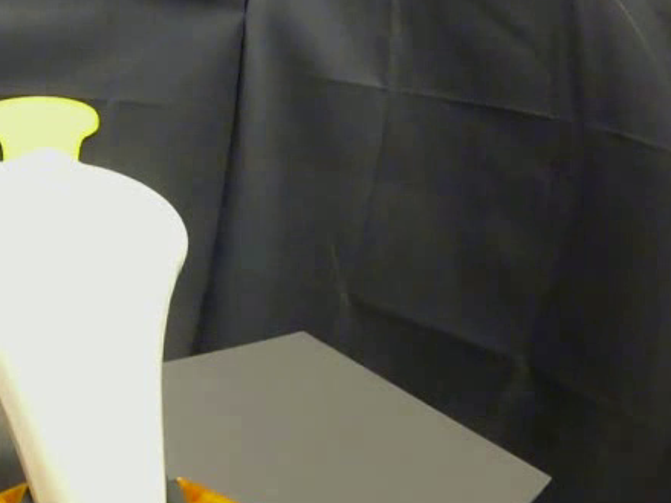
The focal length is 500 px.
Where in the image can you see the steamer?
(57, 318)

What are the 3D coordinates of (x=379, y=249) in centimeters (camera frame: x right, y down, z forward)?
(7.1, -0.3, 78.2)

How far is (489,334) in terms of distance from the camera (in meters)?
0.69

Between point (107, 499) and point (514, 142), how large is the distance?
677mm

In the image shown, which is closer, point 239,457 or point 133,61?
point 239,457

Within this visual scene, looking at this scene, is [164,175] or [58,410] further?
[164,175]

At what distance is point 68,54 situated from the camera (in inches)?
22.87

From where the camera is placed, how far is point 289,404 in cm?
36.7

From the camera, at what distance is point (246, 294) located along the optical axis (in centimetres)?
91.0

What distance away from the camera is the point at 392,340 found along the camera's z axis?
0.78m

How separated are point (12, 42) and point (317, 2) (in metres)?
0.50

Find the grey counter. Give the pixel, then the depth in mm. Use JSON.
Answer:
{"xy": [340, 441], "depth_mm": 334}

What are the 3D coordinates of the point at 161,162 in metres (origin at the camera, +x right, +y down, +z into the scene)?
(-0.271, -0.166, 0.757)

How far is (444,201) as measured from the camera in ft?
2.36

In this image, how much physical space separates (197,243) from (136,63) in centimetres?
37.6

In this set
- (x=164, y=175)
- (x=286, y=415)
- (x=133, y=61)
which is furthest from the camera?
(x=164, y=175)

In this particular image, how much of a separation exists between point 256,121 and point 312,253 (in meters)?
0.27

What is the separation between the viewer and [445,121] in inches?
27.66

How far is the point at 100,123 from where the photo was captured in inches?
25.63
